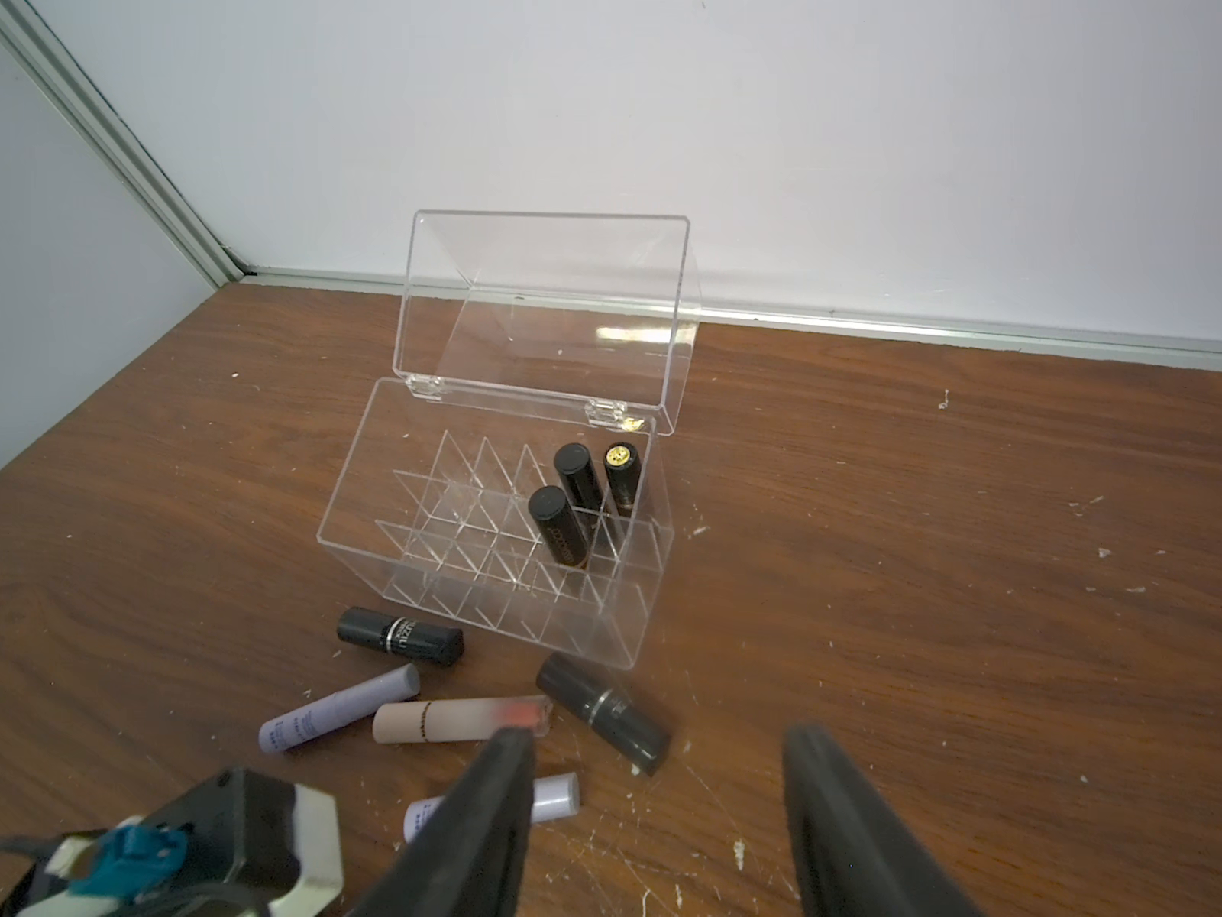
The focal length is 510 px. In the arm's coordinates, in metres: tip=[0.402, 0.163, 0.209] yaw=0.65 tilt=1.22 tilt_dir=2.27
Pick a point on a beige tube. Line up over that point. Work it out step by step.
Beige tube: at (425, 720)
Spot straight below the gripper: (693, 881)
Error right in the image: about -0.140 m
Error up in the image: about 0.064 m
Image right, in the arm's axes = (cos(yaw), sin(yaw)) = (cos(0.65), sin(0.65)) = (0.796, 0.605)
Image up, in the arm's axes = (-sin(yaw), cos(yaw)) = (-0.605, 0.796)
Move = error right * image right + error up * image up = -0.140 * (0.796, 0.605) + 0.064 * (-0.605, 0.796) = (-0.150, -0.034) m
Target = tip + move = (0.402, 0.163) + (-0.150, -0.034) = (0.252, 0.129) m
Distance to move = sqrt((-0.150)^2 + (-0.034)^2) = 0.154 m
Lined up to begin with (within 0.02 m)? 0.154 >= 0.02, so no
